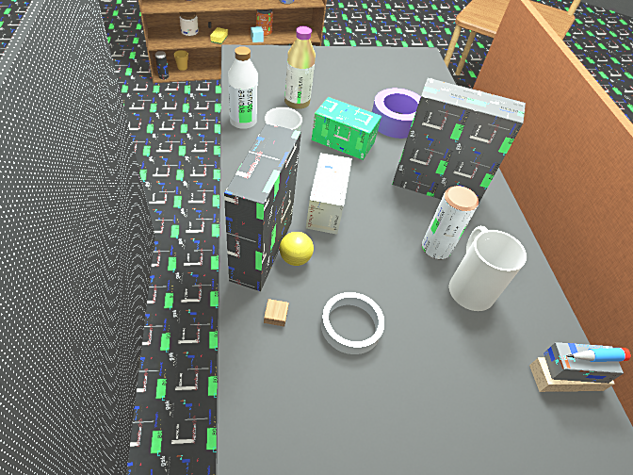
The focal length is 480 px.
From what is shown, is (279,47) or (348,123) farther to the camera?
(279,47)

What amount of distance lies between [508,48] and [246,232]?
966 millimetres

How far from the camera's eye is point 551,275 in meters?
0.855

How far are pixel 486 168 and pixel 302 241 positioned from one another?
355 millimetres

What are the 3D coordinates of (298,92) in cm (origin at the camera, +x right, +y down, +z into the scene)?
(-4.2, -31.8, 104.6)

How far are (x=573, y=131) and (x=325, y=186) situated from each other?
573mm

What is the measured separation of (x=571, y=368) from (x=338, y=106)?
62.0 centimetres

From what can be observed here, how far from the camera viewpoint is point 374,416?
662mm

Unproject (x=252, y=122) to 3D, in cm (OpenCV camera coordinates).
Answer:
(-13.8, -24.6, 101.8)

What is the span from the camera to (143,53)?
2.558m

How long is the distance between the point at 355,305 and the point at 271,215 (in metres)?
0.212

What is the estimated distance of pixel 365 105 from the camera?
1.114m

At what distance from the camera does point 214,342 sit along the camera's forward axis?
1545mm

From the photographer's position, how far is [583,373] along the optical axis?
2.233 feet

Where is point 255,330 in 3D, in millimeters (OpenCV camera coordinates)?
(-93, 142, 721)

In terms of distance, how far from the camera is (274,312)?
28.51 inches

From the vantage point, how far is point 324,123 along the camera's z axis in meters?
0.969

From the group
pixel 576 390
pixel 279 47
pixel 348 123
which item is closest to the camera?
pixel 576 390

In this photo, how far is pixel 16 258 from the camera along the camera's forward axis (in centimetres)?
66.2

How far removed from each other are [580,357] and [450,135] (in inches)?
15.53

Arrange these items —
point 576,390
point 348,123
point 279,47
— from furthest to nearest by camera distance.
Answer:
point 279,47 → point 348,123 → point 576,390

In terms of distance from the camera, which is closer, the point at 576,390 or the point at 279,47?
the point at 576,390
